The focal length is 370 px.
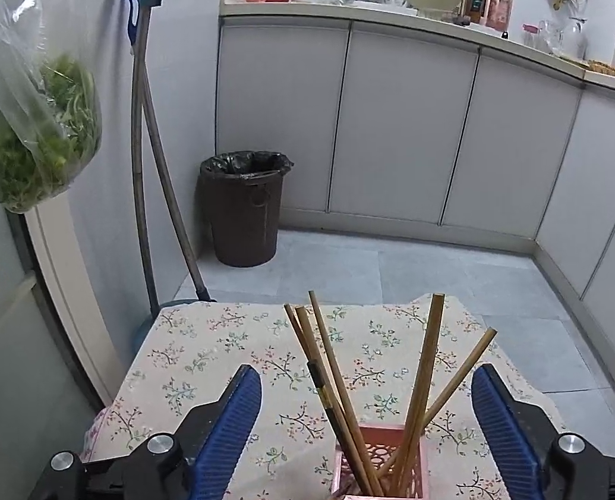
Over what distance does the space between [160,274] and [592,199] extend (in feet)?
4.229

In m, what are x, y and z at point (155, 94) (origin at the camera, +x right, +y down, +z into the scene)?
(-0.356, -0.353, 0.730)

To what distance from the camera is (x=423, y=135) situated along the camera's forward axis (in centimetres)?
110.5

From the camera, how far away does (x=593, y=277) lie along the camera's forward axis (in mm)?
855

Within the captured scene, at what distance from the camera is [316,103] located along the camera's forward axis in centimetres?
109.4

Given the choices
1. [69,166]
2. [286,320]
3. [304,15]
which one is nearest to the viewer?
[69,166]

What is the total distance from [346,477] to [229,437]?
0.721 feet

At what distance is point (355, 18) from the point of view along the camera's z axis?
92.7 centimetres

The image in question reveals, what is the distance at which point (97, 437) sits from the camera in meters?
0.346

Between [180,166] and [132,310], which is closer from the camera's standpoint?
[132,310]

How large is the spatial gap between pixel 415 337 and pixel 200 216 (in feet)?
2.788

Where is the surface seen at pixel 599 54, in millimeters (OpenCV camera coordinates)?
(1233, -926, 1066)

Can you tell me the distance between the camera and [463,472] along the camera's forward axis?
1.081 feet

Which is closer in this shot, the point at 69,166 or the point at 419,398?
the point at 69,166

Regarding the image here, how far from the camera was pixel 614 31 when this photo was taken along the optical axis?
929 mm

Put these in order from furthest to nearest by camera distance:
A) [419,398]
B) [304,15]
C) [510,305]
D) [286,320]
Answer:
[510,305]
[304,15]
[286,320]
[419,398]

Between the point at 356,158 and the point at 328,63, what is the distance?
1.074 ft

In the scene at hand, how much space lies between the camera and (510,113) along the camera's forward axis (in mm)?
1015

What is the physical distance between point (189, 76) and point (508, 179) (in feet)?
3.547

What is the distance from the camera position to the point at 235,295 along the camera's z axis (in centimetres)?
102.6

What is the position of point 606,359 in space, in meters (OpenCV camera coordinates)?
(0.838, 0.303, 0.743)

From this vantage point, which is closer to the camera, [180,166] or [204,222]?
[180,166]

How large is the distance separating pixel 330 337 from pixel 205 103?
859 millimetres
